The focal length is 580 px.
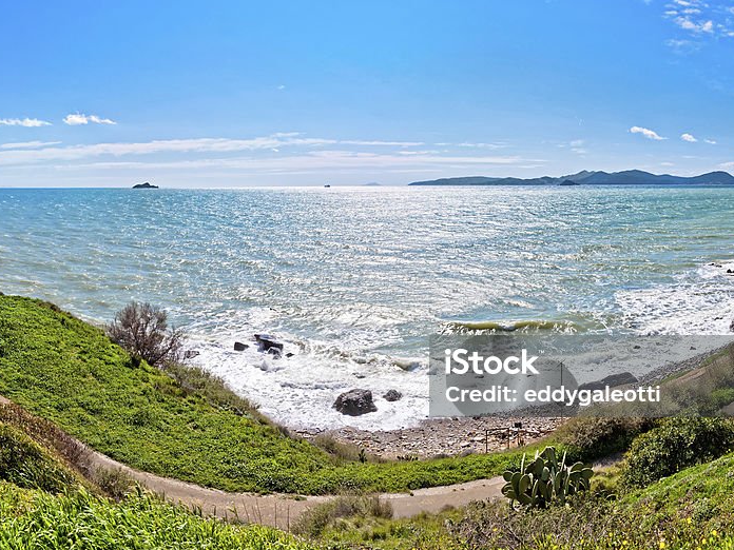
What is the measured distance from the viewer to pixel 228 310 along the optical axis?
43.2m

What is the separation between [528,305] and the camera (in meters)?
43.5

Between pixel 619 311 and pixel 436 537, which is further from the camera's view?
pixel 619 311

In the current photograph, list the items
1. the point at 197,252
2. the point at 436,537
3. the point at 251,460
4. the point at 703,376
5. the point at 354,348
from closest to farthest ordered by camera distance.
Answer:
the point at 436,537 → the point at 251,460 → the point at 703,376 → the point at 354,348 → the point at 197,252

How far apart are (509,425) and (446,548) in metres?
18.1

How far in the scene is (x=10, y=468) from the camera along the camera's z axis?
26.8 feet

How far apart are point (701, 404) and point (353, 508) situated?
36.0ft

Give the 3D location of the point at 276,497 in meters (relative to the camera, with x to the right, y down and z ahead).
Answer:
(-2.33, 5.73, 14.91)

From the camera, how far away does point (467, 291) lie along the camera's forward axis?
159 feet

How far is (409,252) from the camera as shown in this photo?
232 feet

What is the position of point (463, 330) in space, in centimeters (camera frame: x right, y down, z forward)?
(613, 357, 3819)

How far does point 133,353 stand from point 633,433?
21.2 meters

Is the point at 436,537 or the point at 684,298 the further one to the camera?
the point at 684,298

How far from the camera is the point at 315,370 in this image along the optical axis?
3172cm

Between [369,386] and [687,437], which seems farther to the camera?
[369,386]

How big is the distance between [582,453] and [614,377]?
436 inches

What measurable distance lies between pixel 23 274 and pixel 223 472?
4848 centimetres

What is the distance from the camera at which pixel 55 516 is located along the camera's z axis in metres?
5.33

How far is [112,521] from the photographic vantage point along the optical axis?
214 inches

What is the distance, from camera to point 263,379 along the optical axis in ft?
99.4

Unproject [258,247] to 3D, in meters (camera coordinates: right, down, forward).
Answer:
(-14.35, -3.67, 76.30)

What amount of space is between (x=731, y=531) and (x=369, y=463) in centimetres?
1414

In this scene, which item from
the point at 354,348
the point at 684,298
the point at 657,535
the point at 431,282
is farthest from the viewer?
the point at 431,282
